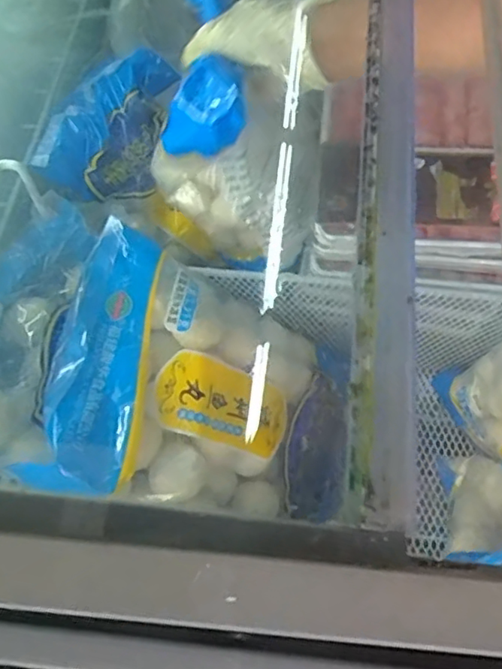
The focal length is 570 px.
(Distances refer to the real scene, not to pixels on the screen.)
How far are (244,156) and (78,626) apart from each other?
374 mm

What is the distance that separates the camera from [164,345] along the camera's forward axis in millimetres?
524

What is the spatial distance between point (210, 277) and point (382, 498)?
386 mm

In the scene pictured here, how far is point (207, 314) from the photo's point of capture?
0.528 meters

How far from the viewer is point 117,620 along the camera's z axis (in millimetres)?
194

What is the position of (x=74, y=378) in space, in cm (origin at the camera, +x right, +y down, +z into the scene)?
(-14.0, 3.3, 46.9)

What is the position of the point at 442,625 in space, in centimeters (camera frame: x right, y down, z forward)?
(6.2, 9.2, 19.0)

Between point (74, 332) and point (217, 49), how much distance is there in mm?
255

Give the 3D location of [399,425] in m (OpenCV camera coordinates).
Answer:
(0.058, 0.035, 0.226)

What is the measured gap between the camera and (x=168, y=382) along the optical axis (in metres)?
0.499

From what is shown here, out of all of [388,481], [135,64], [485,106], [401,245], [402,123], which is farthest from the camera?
[135,64]

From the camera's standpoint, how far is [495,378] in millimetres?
541

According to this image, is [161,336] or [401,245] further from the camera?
[161,336]

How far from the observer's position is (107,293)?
50.7cm

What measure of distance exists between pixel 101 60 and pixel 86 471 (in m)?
0.425

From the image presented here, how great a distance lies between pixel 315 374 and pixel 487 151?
0.894ft

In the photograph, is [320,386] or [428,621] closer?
[428,621]

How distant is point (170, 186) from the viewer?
0.518 meters

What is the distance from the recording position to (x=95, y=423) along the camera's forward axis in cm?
46.3

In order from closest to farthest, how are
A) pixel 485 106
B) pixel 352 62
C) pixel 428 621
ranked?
1. pixel 428 621
2. pixel 352 62
3. pixel 485 106

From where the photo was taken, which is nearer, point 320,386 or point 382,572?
point 382,572

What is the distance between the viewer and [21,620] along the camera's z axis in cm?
19.5

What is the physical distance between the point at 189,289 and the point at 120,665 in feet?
1.153
